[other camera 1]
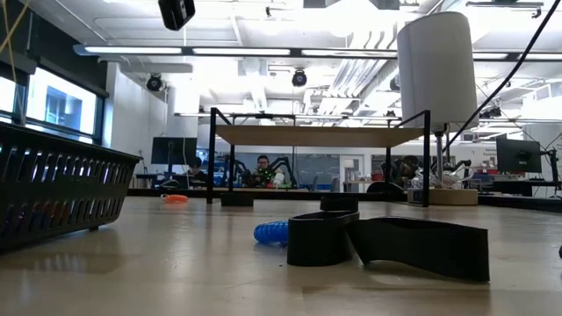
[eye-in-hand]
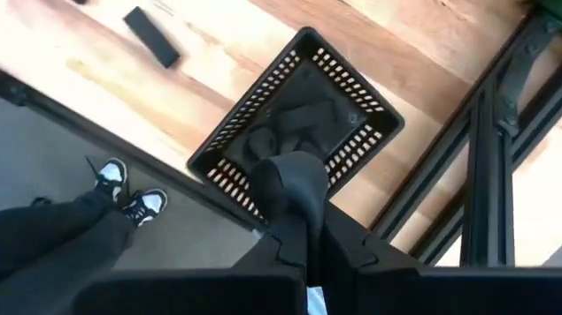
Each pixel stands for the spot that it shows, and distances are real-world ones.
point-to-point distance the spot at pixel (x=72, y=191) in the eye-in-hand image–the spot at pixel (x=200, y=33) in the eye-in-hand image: 1292 mm.
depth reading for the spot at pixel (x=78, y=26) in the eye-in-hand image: 280 mm.
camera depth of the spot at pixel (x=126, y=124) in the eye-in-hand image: 302 mm.
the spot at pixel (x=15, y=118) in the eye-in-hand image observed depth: 1168 mm.
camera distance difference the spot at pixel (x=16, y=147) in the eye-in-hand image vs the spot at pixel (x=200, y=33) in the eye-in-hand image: 925 mm.
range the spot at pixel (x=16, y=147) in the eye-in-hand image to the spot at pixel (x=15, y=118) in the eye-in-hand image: 127 mm.
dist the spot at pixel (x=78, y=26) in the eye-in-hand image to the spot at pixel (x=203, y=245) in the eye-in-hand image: 1099 mm.
